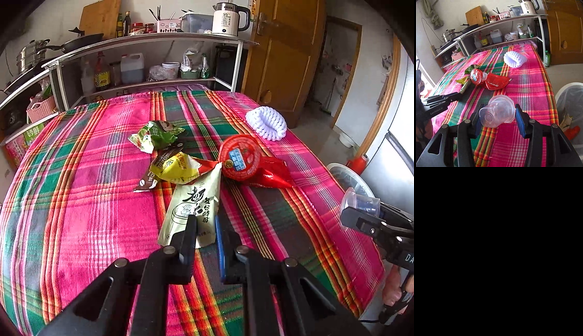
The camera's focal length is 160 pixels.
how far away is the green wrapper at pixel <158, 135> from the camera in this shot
~18.8 centimetres

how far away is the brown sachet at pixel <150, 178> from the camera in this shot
~15.8 centimetres

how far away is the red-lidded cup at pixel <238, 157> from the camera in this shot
~14.9 centimetres

